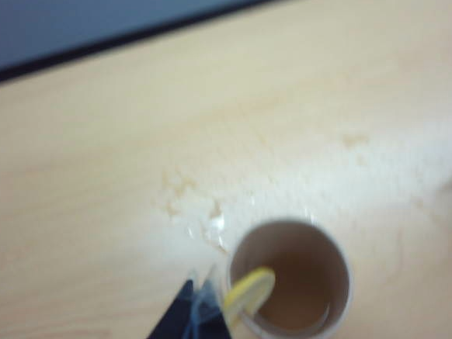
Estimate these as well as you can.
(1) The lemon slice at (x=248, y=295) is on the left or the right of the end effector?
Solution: right
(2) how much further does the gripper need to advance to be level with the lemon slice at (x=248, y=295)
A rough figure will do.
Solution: about 0.07 m
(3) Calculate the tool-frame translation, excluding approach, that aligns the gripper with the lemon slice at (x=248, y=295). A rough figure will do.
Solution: right: 0.02 m, down: 0.08 m
